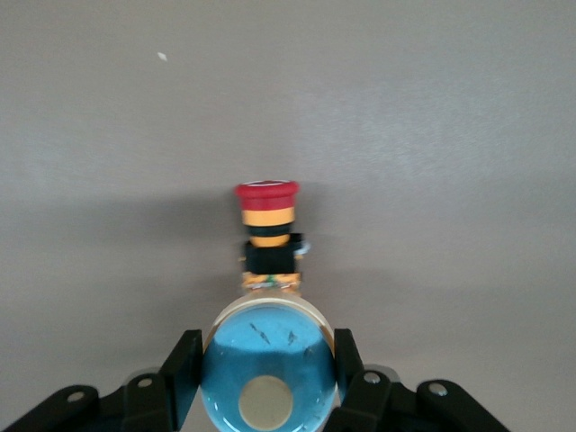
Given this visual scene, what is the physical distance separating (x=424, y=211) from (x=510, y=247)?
62mm

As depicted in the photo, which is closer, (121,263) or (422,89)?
(422,89)

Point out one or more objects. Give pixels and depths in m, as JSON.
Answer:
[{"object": "blue bell", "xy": [262, 346], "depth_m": 0.136}]

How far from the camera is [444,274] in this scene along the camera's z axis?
0.751 feet

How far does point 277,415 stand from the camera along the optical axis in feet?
0.42

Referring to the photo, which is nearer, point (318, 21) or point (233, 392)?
point (233, 392)

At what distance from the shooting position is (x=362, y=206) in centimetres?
22.6

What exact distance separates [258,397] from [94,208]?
17.6cm

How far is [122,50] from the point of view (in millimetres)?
221

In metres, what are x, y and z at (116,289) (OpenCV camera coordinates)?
(-0.120, 0.050, 0.240)

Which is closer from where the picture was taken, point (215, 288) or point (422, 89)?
point (422, 89)

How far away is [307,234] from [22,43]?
0.22 metres

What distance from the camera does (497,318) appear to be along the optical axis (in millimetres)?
231

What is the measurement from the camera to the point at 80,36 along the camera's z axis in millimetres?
221

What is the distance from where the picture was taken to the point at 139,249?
23.6cm

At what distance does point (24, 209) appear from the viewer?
0.24 m

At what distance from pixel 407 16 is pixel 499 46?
0.196ft

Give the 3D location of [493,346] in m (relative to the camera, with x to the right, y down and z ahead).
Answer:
(0.138, 0.088, 0.234)
